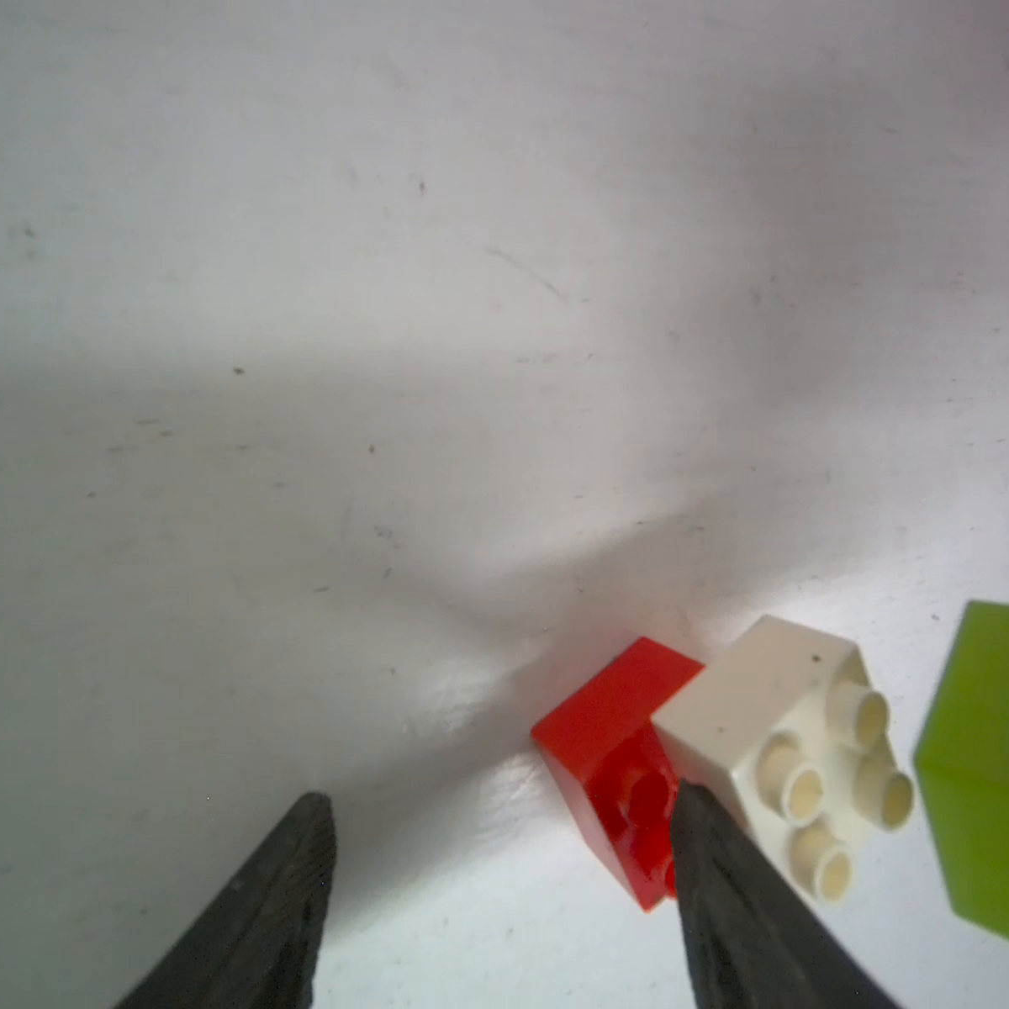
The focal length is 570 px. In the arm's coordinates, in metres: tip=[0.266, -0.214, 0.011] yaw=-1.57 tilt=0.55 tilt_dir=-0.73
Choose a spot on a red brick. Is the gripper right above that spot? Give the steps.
Red brick: at (616, 742)
Where the gripper would land: (500, 803)
Offset right in the image ≈ 0.015 m
Offset up in the image ≈ 0.013 m
Image right, in the arm's axes = (cos(yaw), sin(yaw)) = (cos(-1.57), sin(-1.57)) = (0.001, -1.000)
Image up, in the arm's axes = (-sin(yaw), cos(yaw)) = (1.000, 0.001)
Move = offset right · image right + offset up · image up = 0.015 · (0.001, -1.000) + 0.013 · (1.000, 0.001) = (0.013, -0.015) m
Goal = tip + move = (0.266, -0.214) + (0.013, -0.015) = (0.279, -0.229) m
Length of the move = √(0.013² + (-0.015)²) = 0.01985 m
Lined up (within 0.02 m)? 0.01985 < 0.02, so yes
